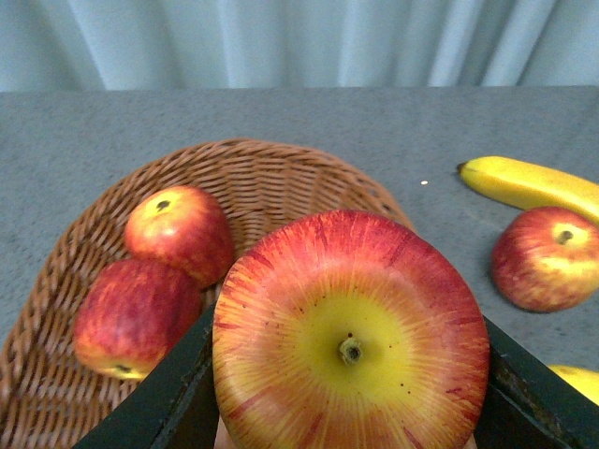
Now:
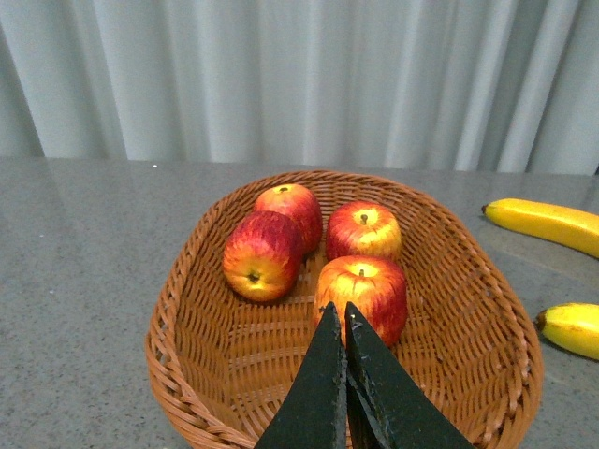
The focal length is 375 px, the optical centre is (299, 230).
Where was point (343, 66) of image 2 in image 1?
out of view
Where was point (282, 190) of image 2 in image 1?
[160, 207]
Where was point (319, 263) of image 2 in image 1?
hidden
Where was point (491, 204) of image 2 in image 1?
[470, 164]
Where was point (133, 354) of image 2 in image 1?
out of view
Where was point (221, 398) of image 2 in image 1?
out of view
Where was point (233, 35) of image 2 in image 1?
out of view
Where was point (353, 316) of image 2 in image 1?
on the gripper
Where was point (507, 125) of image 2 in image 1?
[504, 19]
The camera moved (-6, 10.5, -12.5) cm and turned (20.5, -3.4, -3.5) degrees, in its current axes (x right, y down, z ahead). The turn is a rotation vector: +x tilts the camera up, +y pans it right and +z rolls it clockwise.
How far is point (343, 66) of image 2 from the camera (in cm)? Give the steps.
In image 1: out of view, so can't triangulate
Depth by eye ≈ 57.9 cm
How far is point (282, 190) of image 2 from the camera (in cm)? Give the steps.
In image 1: (160, 207)
Lens distortion: small
Corrected for the turn = (160, 207) rotated by (-20.5, 3.4, 3.5) degrees = (178, 335)
Shift in y = 335 - 190 = 145 px
Pixels from centre = 335 - 230 = 105 px
Depth = (focal length × move down - pixels from centre × move ahead) / shift = (375 × 10.5 - 105 × (-12.5)) / 145 = (3937.5 - (-1312.5)) / 145 = 5250 / 145 = 36.2 cm
